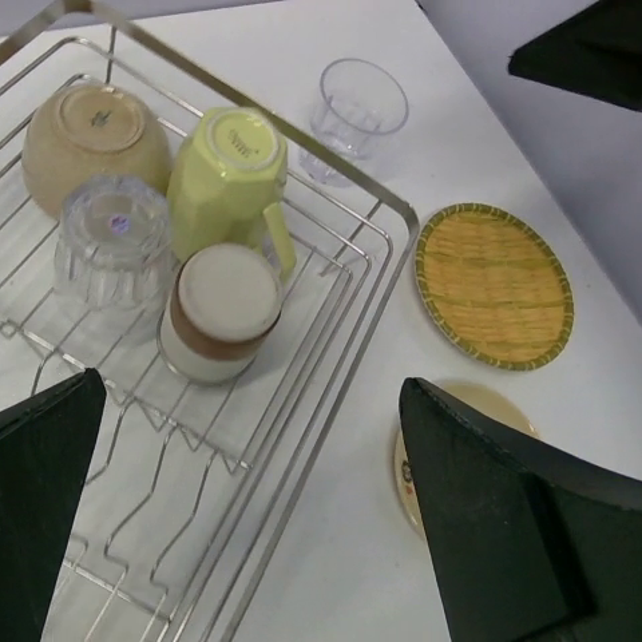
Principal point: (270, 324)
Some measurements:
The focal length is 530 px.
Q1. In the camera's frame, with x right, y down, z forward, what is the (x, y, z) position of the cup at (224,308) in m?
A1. (-0.028, -0.010, 0.318)

